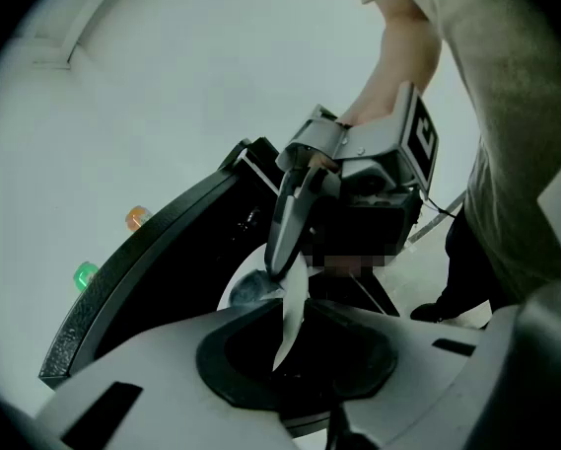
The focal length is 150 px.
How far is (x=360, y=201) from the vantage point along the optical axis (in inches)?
4.73

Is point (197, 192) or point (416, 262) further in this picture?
point (416, 262)

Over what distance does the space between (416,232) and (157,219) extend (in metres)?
1.208

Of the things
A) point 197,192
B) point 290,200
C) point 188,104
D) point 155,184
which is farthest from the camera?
point 155,184

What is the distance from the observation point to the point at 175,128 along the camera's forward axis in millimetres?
511

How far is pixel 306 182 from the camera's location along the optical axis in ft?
0.378

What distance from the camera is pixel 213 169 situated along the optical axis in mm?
602

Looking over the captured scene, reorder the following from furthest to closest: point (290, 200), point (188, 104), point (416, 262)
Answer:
point (416, 262)
point (188, 104)
point (290, 200)

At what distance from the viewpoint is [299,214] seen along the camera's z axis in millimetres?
120

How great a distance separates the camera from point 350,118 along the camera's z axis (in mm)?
96

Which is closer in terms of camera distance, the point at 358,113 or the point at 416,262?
the point at 358,113

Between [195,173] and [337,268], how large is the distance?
2.303 ft

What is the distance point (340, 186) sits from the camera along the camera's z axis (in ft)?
0.410

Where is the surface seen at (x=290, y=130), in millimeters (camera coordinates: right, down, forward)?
(36, -380, 543)

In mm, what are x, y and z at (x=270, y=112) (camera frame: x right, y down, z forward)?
(-43, -446, 509)

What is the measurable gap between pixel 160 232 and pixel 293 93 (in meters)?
0.652

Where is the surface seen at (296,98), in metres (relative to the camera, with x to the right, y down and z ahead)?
(0.056, -0.501, 0.484)

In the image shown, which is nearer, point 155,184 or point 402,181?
point 402,181

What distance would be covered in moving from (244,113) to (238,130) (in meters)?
0.071

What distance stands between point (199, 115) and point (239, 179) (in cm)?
52.4

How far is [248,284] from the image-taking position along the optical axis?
0.461 ft

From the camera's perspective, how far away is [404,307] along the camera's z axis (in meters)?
0.625

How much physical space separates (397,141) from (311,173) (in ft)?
0.221
